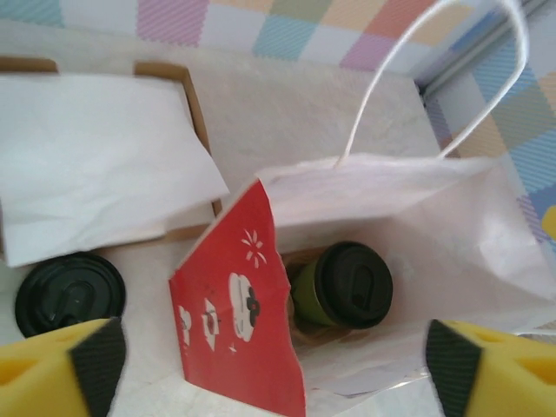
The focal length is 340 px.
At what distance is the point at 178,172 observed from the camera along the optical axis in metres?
0.358

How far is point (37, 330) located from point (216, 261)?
199 millimetres

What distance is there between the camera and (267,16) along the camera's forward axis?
495 mm

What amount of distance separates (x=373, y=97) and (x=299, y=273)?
425 mm

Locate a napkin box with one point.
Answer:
(95,165)

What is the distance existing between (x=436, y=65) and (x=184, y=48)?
1.678ft

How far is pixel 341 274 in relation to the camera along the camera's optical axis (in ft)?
1.083

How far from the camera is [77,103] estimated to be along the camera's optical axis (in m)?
0.373

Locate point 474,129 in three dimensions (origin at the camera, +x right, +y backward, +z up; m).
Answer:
(0.409, -0.685, 0.162)

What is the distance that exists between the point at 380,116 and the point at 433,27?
17.5 cm

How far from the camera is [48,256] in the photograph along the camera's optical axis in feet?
0.961

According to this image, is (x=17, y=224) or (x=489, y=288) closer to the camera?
(x=489, y=288)

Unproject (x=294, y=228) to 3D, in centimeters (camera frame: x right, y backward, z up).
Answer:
(2.0, -32.4, -1.8)

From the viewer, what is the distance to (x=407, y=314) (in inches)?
13.55

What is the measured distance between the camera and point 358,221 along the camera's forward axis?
13.90 inches

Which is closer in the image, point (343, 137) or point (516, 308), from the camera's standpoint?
point (516, 308)

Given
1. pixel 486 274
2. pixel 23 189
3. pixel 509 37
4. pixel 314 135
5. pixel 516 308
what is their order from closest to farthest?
pixel 516 308
pixel 486 274
pixel 23 189
pixel 314 135
pixel 509 37

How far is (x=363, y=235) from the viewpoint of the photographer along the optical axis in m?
0.382
